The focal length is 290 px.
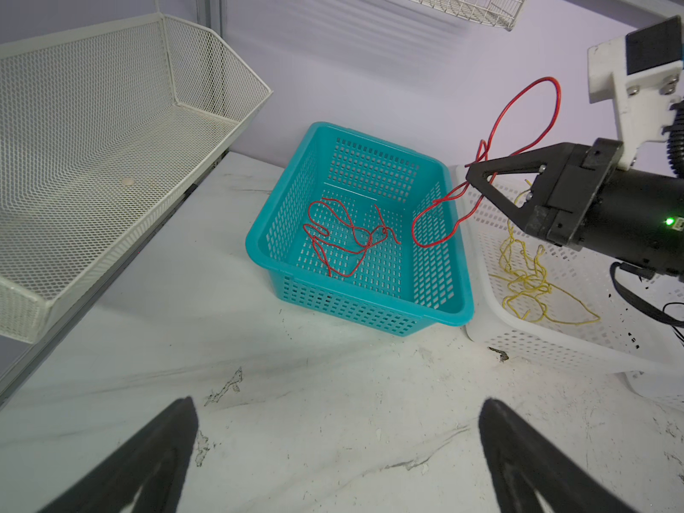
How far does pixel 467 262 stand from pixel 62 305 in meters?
0.40

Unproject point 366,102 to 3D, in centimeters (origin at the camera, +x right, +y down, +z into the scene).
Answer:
(4.5, -26.2, 52.3)

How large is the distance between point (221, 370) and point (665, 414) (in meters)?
0.62

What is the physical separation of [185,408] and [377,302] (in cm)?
22.5

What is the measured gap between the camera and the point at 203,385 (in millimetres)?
306

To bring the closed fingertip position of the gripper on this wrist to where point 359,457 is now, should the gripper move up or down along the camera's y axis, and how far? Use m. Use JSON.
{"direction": "down", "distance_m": 0.143}

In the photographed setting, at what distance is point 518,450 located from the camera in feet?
0.26

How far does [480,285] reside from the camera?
356 mm

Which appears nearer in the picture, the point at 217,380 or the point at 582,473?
the point at 582,473

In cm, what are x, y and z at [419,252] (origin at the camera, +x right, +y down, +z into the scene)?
(12.8, -0.7, 47.9)

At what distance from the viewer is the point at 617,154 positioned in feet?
0.59

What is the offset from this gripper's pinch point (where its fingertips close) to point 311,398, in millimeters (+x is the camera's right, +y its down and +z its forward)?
(-33, 98, 229)

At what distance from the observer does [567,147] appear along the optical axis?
0.21 meters

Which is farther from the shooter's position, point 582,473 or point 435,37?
point 435,37

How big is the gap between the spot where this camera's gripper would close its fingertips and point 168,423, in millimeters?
49

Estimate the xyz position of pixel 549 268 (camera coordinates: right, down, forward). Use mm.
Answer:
(403, 21, 562)

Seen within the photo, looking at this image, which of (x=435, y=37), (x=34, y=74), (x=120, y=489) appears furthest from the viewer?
(x=435, y=37)

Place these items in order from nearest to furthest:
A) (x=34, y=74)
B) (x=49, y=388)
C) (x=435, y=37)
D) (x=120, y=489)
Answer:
(x=120, y=489) → (x=34, y=74) → (x=49, y=388) → (x=435, y=37)

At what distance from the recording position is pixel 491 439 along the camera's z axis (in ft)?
0.30

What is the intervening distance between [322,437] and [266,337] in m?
0.12

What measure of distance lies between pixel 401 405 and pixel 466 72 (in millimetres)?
480

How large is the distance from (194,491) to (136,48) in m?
0.41

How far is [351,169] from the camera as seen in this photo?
1.855 feet

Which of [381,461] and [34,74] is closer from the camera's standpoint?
[34,74]

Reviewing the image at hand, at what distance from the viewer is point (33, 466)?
0.781 feet

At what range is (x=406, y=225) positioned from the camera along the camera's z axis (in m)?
0.56

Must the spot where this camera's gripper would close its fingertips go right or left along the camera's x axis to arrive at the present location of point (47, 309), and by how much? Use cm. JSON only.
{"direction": "left", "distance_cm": 14.3}
